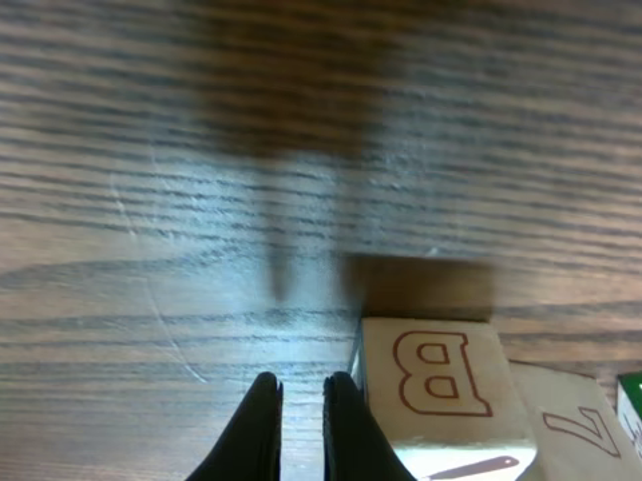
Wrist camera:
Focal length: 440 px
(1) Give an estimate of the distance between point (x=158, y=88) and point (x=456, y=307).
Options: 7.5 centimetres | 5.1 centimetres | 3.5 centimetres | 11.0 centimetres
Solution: 7.5 centimetres
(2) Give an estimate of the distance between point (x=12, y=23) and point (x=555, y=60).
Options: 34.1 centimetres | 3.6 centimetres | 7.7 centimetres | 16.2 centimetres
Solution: 7.7 centimetres
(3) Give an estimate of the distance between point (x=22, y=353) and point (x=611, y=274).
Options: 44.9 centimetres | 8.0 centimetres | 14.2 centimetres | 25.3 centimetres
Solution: 14.2 centimetres
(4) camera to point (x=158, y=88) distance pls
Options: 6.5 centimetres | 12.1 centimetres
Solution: 6.5 centimetres
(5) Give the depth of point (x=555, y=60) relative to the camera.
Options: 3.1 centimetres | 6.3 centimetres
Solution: 6.3 centimetres
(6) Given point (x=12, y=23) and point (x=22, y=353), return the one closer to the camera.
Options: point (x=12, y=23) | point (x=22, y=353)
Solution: point (x=12, y=23)
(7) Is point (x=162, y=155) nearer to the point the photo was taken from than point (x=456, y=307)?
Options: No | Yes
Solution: Yes
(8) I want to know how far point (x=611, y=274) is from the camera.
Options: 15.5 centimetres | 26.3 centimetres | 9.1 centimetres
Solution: 9.1 centimetres
